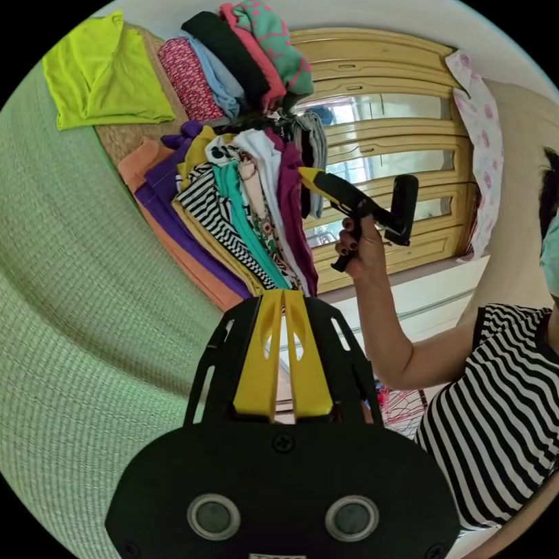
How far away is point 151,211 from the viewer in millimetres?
225

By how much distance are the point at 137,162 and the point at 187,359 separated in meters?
0.291

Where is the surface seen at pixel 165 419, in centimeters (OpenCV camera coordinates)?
(-14.5, 16.9, 17.4)

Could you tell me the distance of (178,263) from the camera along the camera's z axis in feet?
0.974

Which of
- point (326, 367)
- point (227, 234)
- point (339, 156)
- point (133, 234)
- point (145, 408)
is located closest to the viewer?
point (326, 367)

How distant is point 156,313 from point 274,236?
0.690 feet

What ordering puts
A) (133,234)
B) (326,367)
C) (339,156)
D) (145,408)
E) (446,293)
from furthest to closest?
(446,293), (339,156), (133,234), (145,408), (326,367)

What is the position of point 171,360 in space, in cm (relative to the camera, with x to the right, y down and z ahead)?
(-15.2, 11.0, 23.1)

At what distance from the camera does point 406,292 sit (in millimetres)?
1593

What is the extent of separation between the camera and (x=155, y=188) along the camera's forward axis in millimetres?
212

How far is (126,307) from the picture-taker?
18.8 centimetres

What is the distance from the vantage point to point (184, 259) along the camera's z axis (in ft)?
0.964

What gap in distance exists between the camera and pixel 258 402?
0.060m

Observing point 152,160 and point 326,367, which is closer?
point 326,367

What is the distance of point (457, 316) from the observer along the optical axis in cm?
186.1

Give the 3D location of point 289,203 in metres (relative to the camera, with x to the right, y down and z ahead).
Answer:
(0.015, -0.118, 0.292)

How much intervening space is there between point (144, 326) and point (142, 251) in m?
0.104

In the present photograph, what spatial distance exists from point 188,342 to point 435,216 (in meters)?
1.774

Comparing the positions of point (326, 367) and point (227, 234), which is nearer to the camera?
point (326, 367)

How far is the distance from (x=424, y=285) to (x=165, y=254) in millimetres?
2000

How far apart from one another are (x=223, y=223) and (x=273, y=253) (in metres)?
0.095

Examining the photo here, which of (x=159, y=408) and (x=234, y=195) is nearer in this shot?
(x=159, y=408)

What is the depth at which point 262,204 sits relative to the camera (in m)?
0.279
